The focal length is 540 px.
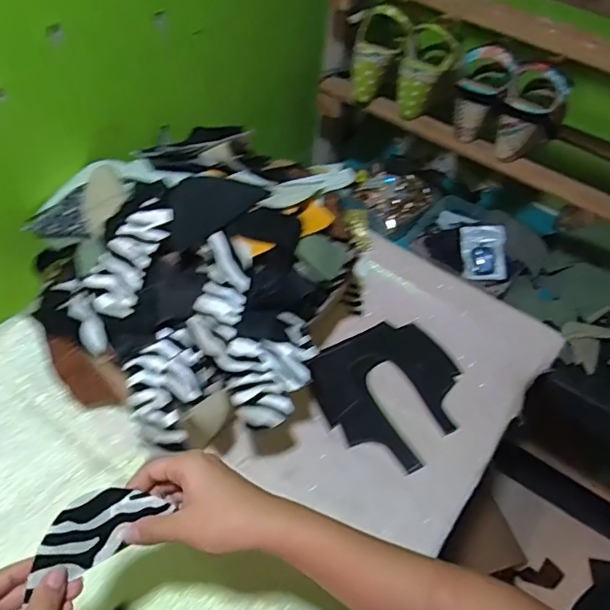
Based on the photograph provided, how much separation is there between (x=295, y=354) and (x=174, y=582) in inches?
10.28

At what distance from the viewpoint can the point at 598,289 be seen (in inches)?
36.60

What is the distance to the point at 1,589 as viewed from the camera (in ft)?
1.124

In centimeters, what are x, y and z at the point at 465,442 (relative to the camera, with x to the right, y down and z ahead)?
(19.5, 16.8, 65.2)

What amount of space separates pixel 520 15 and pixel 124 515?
29.23 inches

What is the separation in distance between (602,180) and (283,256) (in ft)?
2.068

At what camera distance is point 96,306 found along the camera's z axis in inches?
20.87

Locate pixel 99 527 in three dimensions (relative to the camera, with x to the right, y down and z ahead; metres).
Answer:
(-0.149, 0.161, 0.387)

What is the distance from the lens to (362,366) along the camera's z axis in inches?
27.62

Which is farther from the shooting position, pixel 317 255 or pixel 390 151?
pixel 390 151

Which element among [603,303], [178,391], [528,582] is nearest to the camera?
[178,391]

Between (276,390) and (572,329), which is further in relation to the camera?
(572,329)

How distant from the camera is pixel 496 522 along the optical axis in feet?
4.118

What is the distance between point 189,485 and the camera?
393mm

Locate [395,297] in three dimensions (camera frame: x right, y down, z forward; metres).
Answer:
(0.132, -0.012, 0.781)

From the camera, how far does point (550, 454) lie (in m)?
1.210

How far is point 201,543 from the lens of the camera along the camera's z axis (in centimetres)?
37.8

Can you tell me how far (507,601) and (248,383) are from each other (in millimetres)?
296

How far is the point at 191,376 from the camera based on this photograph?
54.5 centimetres

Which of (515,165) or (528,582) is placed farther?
(528,582)

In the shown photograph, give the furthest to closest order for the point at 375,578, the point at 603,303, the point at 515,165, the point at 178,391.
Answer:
the point at 603,303 > the point at 515,165 > the point at 178,391 > the point at 375,578

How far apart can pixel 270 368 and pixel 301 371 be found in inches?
1.28

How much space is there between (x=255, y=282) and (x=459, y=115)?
47.3cm
